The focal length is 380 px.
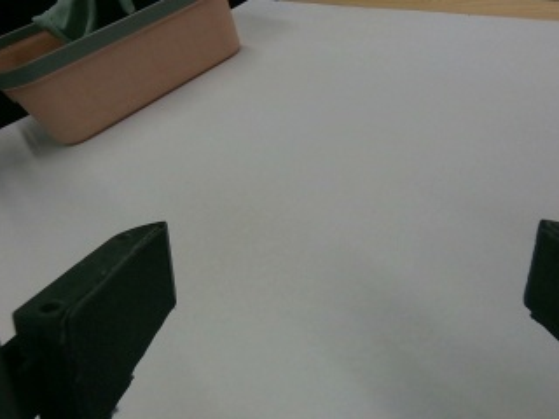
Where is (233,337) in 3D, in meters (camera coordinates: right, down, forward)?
(-0.023, 0.066, 0.199)

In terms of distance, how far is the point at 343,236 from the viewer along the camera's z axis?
0.223 meters

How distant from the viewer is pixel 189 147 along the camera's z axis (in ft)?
1.154

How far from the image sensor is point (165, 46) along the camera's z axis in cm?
42.4

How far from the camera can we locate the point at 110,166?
1.208ft

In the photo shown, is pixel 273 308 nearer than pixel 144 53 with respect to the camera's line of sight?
Yes

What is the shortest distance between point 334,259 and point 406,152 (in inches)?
3.93

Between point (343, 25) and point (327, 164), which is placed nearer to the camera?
point (327, 164)

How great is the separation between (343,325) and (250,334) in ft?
0.158

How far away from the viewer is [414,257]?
0.197 meters

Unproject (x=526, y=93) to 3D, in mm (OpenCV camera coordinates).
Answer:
(183, -86, 264)

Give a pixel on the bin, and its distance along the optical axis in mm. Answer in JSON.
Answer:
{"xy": [110, 70], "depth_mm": 404}

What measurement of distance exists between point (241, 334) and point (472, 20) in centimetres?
37.8

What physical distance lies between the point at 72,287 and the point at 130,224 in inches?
9.43

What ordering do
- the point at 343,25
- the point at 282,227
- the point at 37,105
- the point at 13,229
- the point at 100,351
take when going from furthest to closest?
the point at 343,25 > the point at 37,105 > the point at 13,229 > the point at 282,227 > the point at 100,351

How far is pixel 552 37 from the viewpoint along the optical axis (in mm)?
304

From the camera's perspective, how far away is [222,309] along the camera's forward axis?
213 millimetres

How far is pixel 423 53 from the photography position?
350mm
